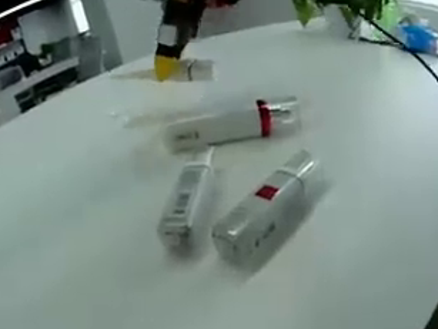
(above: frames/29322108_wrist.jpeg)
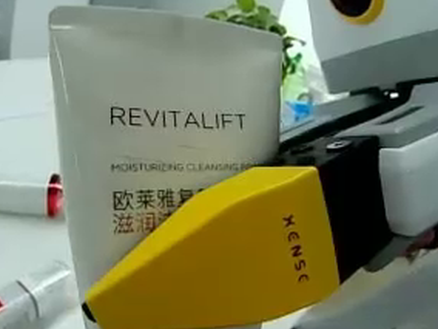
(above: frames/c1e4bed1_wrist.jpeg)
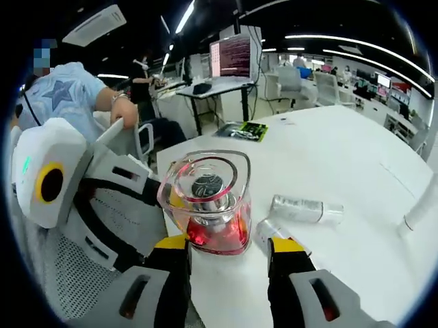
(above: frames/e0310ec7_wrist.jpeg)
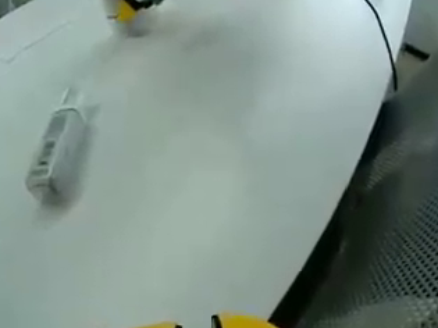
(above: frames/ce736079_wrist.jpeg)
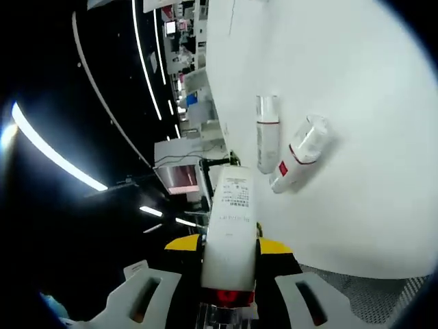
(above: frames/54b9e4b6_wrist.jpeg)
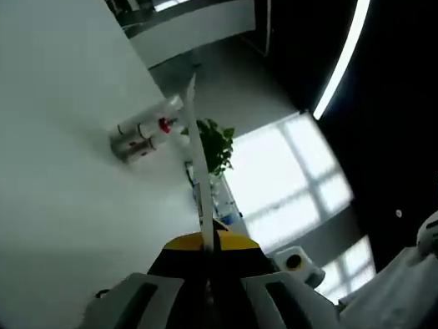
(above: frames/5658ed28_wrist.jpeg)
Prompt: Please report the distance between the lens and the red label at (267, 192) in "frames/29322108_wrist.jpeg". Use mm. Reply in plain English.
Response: About 227 millimeters.

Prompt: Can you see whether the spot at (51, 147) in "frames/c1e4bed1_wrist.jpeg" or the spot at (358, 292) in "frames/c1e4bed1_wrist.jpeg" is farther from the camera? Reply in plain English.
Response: Probably the spot at (51, 147) in "frames/c1e4bed1_wrist.jpeg".

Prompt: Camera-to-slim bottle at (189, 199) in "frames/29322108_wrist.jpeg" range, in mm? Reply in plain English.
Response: That's 234 millimeters.

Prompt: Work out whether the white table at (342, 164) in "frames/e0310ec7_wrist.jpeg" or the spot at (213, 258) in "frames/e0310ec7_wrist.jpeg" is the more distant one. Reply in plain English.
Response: The farther one is the white table at (342, 164) in "frames/e0310ec7_wrist.jpeg".

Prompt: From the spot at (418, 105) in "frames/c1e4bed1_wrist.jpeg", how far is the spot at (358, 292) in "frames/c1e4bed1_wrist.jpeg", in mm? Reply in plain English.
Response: Straight line: 326 millimeters.

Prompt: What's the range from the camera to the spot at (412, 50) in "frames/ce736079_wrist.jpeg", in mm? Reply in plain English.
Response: Around 1934 millimeters.

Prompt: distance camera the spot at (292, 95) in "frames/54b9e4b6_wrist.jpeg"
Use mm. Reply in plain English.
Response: 149 millimeters.

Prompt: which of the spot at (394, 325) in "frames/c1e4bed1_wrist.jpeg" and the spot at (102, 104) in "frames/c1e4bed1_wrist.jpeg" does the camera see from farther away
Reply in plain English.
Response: The spot at (394, 325) in "frames/c1e4bed1_wrist.jpeg" is deeper.

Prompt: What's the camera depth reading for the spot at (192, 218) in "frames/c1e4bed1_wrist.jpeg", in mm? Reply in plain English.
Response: 60 millimeters from the camera.

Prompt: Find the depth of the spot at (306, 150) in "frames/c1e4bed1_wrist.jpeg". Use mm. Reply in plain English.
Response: 78 millimeters from the camera.

